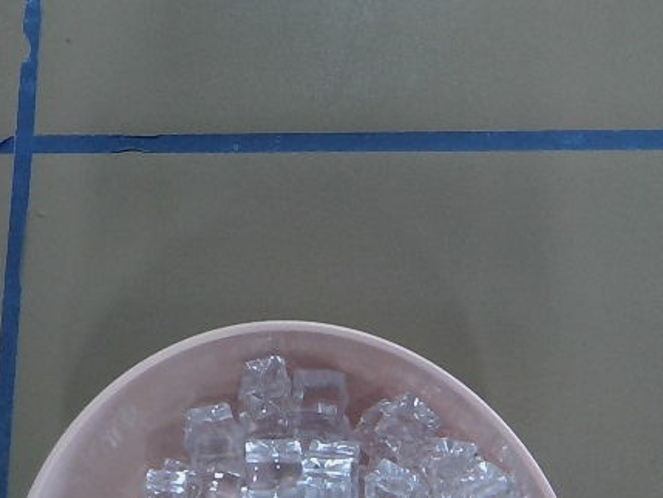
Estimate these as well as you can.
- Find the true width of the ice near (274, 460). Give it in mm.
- roughly 23 millimeters
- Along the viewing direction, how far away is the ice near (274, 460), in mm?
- roughly 306 millimeters
